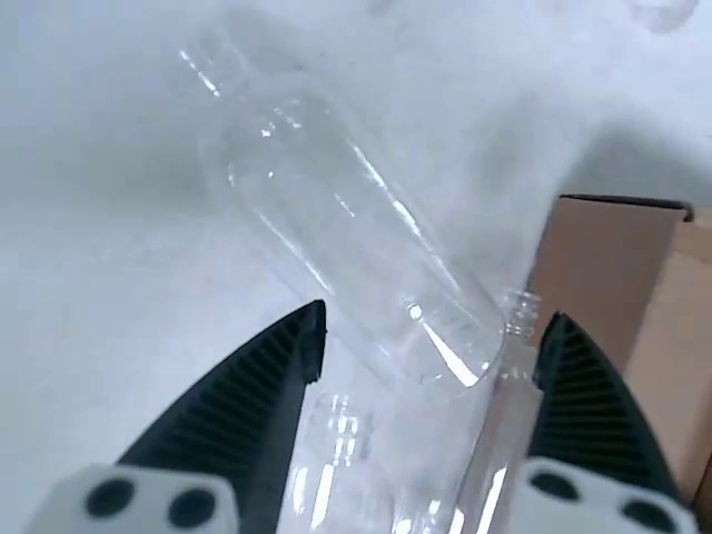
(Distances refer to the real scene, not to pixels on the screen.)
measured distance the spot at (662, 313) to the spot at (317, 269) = 157 millimeters
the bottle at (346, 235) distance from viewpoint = 175 millimeters
